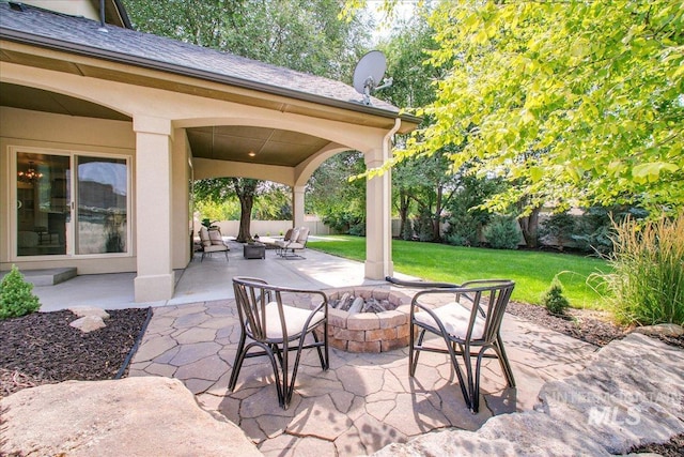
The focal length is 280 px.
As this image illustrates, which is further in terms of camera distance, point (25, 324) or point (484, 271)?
point (484, 271)

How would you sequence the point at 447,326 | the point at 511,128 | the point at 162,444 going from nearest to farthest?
the point at 162,444
the point at 511,128
the point at 447,326

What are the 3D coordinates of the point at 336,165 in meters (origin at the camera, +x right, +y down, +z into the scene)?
(-0.27, -2.89, 13.04)

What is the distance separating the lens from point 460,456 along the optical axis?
138 centimetres

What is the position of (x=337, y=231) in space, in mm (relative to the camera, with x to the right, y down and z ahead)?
(-438, 292, 25859)

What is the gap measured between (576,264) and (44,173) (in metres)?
13.0

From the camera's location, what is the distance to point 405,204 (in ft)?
58.2

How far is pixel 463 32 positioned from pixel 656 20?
1152mm

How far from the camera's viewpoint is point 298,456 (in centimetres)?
150

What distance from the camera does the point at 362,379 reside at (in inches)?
88.5

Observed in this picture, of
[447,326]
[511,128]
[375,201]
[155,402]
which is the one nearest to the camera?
[155,402]

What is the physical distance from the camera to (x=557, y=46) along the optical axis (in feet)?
6.95

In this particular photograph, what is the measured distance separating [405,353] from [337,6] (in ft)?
49.5

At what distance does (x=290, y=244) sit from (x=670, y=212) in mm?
7703

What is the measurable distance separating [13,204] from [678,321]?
10263mm

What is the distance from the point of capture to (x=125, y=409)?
4.70ft

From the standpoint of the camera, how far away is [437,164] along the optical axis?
1309 centimetres

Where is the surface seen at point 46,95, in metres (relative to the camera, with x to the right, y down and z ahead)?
(-4.95, -2.22, 4.76)

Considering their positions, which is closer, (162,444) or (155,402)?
(162,444)

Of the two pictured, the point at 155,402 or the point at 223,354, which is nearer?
the point at 155,402

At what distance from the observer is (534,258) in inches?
367

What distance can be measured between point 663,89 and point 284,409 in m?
3.77

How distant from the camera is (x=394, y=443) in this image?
61.4 inches
